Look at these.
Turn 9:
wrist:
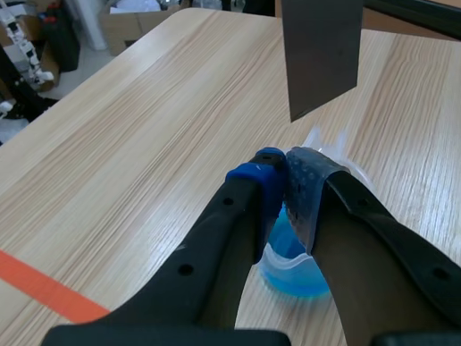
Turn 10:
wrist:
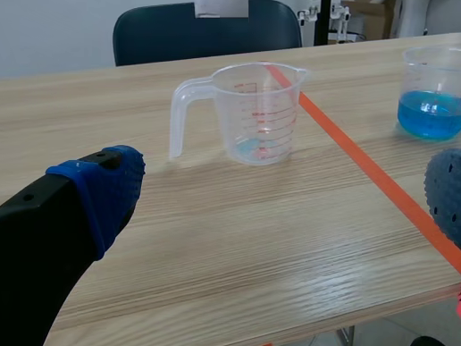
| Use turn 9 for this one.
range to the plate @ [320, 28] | 5.8 in. |
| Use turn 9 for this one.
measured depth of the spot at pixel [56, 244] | 13.6 in. |
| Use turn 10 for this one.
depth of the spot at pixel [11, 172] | 15.7 in. |
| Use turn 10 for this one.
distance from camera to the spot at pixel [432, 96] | 14.7 in. |
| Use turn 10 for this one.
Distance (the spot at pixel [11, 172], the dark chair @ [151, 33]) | 20.2 in. |
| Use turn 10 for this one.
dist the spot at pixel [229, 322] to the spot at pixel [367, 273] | 4.2 in. |
